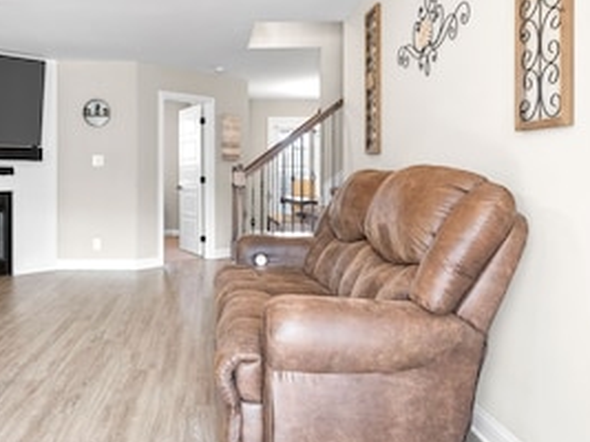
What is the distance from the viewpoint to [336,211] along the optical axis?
3387 mm

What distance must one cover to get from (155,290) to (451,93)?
3394mm

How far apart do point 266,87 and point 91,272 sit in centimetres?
391

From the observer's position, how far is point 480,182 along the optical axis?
2200mm

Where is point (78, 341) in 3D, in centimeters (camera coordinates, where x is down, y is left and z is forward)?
(76, 140, 364)

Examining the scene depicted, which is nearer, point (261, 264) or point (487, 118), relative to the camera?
point (487, 118)

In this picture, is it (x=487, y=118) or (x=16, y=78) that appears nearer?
(x=487, y=118)

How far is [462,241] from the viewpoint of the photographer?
1.99 m

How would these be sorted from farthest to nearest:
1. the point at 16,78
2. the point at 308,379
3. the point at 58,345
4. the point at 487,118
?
the point at 16,78 → the point at 58,345 → the point at 487,118 → the point at 308,379

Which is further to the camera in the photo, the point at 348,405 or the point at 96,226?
the point at 96,226

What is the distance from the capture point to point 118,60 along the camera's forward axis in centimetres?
597

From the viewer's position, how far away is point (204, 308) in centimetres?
466

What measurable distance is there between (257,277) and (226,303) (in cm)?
60

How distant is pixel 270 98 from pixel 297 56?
3.41 metres

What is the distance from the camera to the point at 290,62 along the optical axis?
6658mm

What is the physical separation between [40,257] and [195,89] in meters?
2.65

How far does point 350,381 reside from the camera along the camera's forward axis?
1.94 metres

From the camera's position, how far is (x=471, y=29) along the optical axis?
101 inches

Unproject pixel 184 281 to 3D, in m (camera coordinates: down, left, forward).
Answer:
(0.58, 1.12, 5.71)

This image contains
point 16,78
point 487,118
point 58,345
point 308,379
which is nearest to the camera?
point 308,379

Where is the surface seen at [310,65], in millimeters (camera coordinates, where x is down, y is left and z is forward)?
(-1835, -142, 6794)

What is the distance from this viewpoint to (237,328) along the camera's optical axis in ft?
7.31

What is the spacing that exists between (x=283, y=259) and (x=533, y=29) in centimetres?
208
